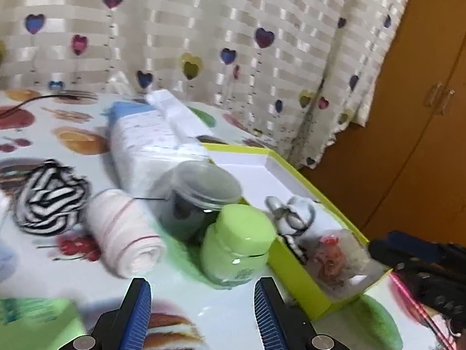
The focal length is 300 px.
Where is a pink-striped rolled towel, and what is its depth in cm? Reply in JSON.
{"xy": [124, 240], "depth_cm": 21.5}
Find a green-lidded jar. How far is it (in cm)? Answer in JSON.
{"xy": [238, 243], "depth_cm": 23.4}
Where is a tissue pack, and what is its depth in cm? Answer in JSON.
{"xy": [149, 143], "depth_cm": 29.4}
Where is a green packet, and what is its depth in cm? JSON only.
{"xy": [4, 327], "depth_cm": 15.6}
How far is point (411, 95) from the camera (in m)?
0.805
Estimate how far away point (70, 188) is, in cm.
25.3
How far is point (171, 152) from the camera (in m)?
0.300
